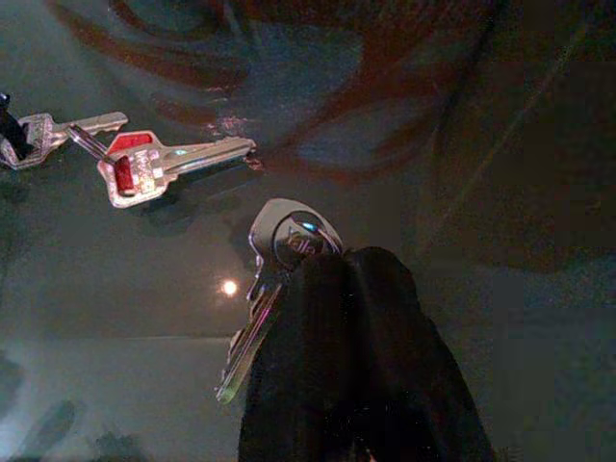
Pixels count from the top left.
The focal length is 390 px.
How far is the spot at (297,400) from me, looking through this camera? It's about 5.7 centimeters away.
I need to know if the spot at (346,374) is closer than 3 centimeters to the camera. Nope
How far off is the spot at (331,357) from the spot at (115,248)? approx 10.0 centimeters
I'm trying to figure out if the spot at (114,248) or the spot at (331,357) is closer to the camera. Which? Looks like the spot at (331,357).
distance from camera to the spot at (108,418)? About 11.7 centimeters from the camera.
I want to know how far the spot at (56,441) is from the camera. I'd estimate 11.8 centimeters.
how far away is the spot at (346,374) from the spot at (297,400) It comes to 0.9 centimeters.
